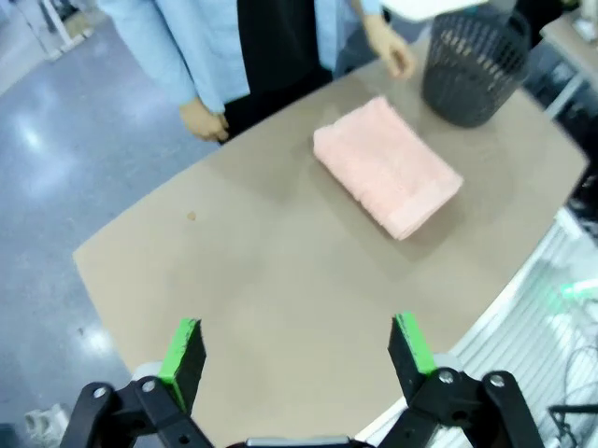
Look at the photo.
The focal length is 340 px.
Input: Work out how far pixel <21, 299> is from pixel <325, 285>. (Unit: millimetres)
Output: About 1747 mm apart.
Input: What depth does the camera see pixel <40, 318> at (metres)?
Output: Depth: 1.332 m.
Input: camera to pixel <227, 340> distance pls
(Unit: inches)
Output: About 21.3 in.
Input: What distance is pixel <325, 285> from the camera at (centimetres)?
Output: Looks like 57.9 cm.
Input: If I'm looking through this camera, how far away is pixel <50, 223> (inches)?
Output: Approximately 60.7 in.
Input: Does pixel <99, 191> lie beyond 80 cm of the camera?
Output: yes
